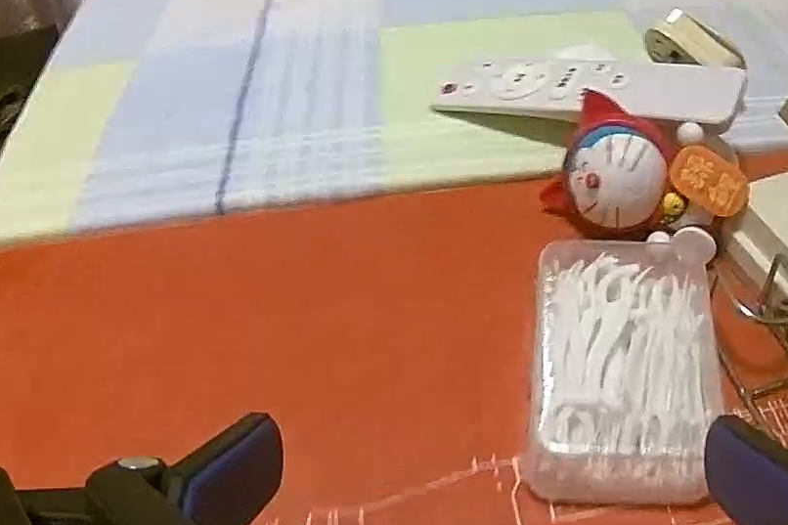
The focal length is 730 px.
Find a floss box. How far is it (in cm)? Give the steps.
Pixel: (620, 371)
Opposite edges: (532, 363), (721, 368)
Size in pixels = sqrt((721 - 532)^2 + (368 - 363)^2) = 189 px
Physical size ≈ 5.9 cm
Distance from the camera = focal length * physical size / size in pixels = 730 * 5.9 / 189 = 22.8 cm
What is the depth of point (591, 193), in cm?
27.1
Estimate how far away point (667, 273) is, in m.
0.242
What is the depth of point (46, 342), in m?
0.249
